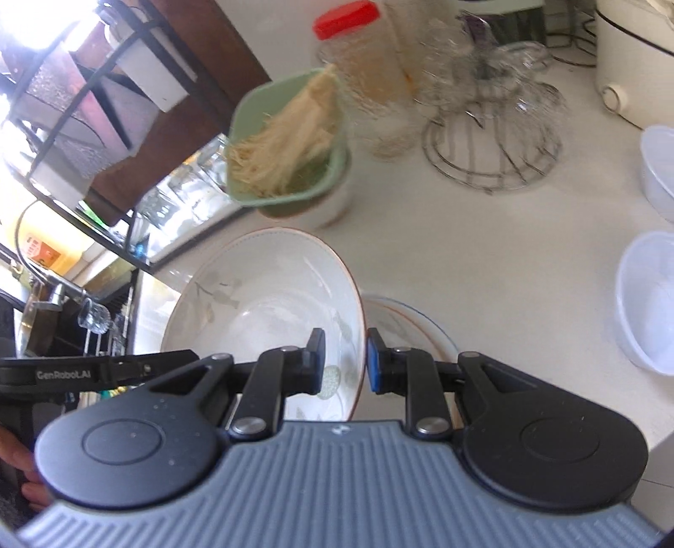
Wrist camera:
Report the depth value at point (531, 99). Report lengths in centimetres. 21.4 cm
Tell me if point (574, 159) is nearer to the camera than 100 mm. no
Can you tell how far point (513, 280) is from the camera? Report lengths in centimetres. 24.0 cm
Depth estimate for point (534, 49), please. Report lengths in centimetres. 18.7 cm
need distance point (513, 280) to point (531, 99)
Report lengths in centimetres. 16.4 cm
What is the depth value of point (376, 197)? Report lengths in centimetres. 34.4 cm
